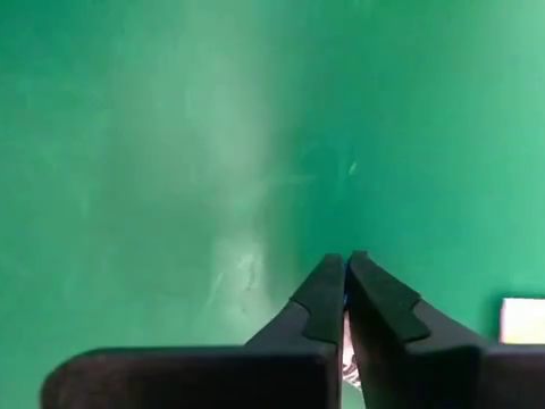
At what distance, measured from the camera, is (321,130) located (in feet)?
0.425

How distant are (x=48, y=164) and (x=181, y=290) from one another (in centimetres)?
6.4

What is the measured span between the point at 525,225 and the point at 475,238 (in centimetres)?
1.9

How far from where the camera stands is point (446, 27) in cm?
12.2

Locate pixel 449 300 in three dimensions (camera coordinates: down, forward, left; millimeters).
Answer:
(36, 132, -66)

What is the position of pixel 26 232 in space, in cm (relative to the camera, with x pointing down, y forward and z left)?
(1.0, 14.1, 8.7)

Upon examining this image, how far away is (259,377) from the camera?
34mm

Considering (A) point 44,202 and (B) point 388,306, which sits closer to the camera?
(B) point 388,306

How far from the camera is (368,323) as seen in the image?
0.075 metres

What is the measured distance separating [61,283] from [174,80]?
84 millimetres

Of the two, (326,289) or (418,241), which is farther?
(418,241)

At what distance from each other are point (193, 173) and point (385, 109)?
0.235 ft

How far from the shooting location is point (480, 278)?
0.130 meters

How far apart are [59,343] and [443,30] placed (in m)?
0.179

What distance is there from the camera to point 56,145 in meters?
0.137

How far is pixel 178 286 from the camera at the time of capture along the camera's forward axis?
0.139 m

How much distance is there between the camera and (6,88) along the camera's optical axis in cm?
13.6

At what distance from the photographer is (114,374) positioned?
1.37 inches

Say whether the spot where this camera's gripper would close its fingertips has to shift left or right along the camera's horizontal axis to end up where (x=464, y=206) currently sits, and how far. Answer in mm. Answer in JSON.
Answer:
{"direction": "right", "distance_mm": 48}

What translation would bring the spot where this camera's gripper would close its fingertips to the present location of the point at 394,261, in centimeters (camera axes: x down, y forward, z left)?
(0.3, 2.5, -2.2)

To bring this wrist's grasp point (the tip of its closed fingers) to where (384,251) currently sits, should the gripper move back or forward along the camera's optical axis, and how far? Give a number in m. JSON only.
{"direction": "forward", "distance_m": 0.025}

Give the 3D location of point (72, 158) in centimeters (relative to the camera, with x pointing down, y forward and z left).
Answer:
(-1.6, 13.7, 7.0)

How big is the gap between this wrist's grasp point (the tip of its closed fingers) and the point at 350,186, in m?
0.034

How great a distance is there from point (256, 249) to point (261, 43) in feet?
0.237
